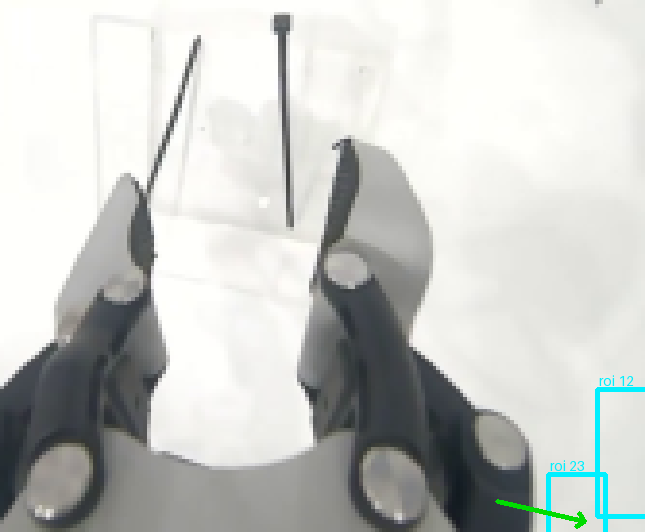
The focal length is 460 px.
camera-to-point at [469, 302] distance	214mm.
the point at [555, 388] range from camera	237mm.
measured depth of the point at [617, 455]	257mm.
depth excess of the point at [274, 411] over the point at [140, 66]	100mm.
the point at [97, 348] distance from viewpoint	67mm.
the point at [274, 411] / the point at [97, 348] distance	200mm.
